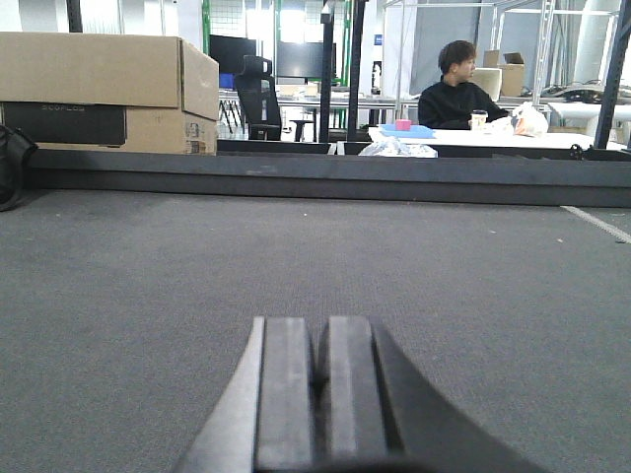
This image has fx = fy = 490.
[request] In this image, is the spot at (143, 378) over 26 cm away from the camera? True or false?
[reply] True
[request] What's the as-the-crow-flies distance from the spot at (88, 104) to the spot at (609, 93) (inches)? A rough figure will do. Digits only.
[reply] 67
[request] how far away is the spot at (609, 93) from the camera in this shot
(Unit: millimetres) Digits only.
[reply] 1758
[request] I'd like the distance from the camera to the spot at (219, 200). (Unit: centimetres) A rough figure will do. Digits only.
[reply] 89
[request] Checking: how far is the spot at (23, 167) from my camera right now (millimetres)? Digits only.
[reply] 831
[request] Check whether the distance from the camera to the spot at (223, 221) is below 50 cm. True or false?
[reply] False
